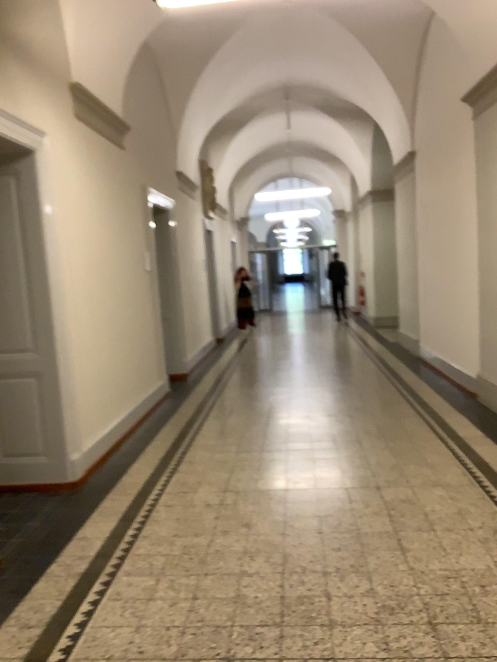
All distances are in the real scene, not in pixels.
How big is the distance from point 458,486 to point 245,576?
5.34ft

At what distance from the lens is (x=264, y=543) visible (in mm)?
2945

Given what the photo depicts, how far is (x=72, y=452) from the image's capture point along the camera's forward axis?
403 centimetres

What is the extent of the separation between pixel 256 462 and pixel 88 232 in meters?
2.30

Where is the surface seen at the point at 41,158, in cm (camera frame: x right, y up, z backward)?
(-140, 115, -374)

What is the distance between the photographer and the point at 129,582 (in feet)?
8.74

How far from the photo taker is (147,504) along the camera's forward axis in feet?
11.6

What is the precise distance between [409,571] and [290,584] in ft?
1.85

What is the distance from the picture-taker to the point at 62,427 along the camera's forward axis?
12.9 feet

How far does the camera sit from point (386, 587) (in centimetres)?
249

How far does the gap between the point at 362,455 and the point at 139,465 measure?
1694 millimetres

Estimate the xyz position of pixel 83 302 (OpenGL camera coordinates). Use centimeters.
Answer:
(-133, 21, -444)

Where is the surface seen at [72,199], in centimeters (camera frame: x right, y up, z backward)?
(-138, 101, -434)

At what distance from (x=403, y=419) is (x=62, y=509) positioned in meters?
2.97

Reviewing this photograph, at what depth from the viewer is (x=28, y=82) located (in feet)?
12.1

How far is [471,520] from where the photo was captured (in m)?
3.09

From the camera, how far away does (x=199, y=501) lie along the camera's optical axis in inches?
139

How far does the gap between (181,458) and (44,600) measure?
188 centimetres
